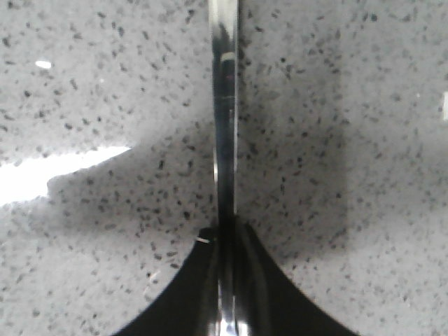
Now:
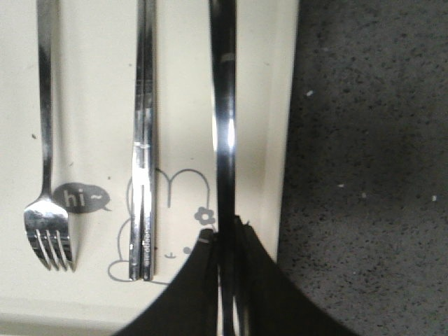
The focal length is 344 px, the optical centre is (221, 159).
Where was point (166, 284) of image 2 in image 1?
out of view
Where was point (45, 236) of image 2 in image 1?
out of view
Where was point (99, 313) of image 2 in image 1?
out of view
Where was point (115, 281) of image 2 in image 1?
out of view
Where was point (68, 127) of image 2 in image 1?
out of view
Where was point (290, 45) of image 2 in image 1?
out of view
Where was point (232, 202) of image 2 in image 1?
moved
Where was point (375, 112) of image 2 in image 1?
out of view
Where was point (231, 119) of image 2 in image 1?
moved
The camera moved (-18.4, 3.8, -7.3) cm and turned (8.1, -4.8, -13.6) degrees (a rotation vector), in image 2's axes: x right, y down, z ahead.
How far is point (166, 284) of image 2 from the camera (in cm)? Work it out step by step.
In image 1: out of view, so can't triangulate
Depth ≈ 20.8 cm
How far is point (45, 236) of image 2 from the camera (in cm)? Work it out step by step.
In image 1: out of view, so can't triangulate
Depth ≈ 19.1 cm
